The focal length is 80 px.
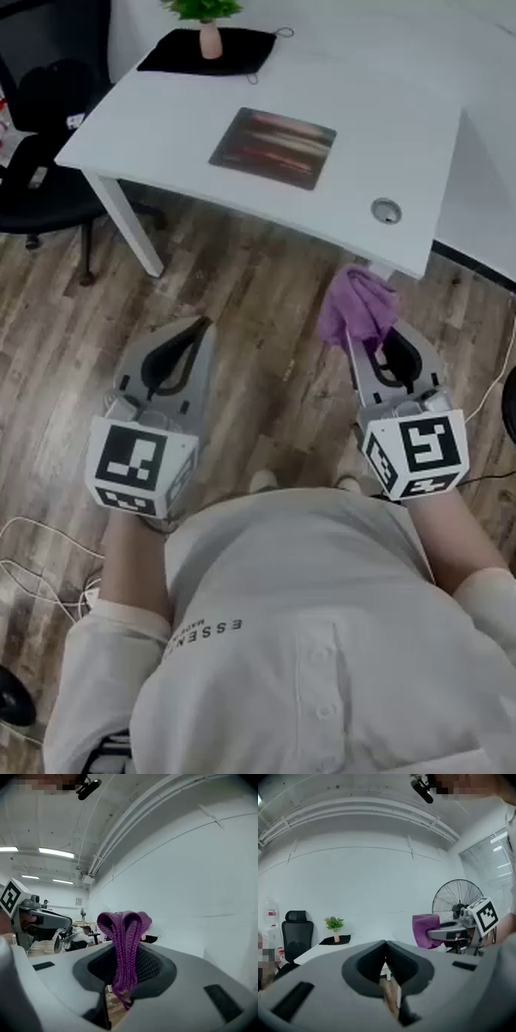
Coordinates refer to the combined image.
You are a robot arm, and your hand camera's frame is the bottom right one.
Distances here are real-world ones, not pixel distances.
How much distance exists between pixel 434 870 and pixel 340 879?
5.760 ft

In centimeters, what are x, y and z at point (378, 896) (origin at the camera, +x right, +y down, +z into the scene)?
(-11.5, -9.5, 104.5)

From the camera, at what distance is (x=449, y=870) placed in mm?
1564

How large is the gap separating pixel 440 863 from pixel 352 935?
2.30m

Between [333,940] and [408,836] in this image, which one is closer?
[333,940]

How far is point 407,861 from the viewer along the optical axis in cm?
124.1

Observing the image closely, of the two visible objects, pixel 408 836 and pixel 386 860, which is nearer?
pixel 386 860

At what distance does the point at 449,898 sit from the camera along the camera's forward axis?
3.040ft

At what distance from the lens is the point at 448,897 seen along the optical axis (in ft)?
3.05

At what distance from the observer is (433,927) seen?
0.18m

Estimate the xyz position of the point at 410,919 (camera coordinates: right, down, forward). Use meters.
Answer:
(0.369, 0.253, 1.129)

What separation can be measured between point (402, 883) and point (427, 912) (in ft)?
2.15

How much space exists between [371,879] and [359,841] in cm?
75.8

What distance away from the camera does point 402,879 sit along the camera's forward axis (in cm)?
116.9

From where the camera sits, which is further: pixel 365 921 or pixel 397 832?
pixel 397 832

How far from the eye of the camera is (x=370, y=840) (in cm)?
111.1

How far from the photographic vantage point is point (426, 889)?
49.87 inches
